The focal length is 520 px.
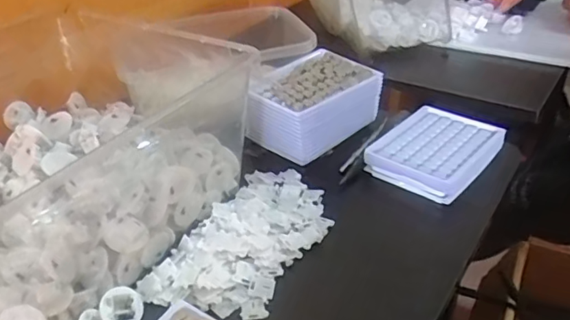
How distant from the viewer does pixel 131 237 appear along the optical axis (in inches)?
16.40

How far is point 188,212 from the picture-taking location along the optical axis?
1.549ft

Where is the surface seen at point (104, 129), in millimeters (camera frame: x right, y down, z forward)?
(-173, -29, 503)

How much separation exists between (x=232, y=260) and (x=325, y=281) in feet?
0.266

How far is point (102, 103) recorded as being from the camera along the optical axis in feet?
2.106

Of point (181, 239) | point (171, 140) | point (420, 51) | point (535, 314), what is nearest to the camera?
point (181, 239)

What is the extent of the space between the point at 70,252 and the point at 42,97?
0.939ft

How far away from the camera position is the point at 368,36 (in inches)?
30.49

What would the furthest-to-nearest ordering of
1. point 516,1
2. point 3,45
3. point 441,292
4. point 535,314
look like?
1. point 516,1
2. point 535,314
3. point 3,45
4. point 441,292

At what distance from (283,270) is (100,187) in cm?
16.8

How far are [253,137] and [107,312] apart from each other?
27.3cm

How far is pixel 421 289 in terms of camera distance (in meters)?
0.435

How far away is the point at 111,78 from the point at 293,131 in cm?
22.8

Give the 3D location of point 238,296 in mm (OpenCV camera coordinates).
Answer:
(-38, 110, 421)

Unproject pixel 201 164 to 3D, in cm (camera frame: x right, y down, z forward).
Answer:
(-8.0, 0.4, 50.1)

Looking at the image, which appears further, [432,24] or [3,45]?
[432,24]

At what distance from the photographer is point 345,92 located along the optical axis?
56.1 cm

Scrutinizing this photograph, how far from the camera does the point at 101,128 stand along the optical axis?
50.6 cm

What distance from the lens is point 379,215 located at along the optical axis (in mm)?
506

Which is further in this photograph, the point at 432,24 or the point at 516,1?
the point at 516,1

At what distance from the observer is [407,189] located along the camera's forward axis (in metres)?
0.531

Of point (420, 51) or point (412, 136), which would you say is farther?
point (420, 51)

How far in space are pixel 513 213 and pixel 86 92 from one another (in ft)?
2.421
